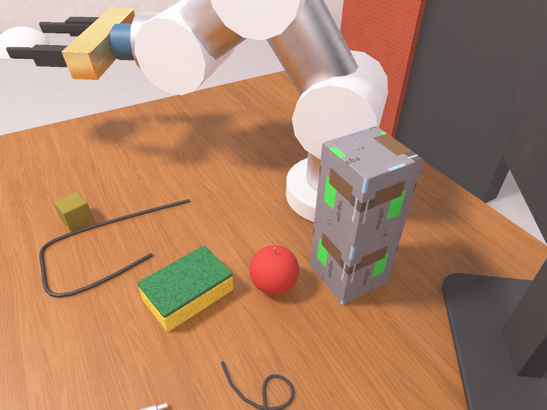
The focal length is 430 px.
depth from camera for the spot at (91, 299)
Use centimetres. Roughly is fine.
53 cm
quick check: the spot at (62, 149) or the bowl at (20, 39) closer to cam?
the bowl at (20, 39)
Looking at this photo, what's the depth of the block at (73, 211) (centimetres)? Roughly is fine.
60 cm
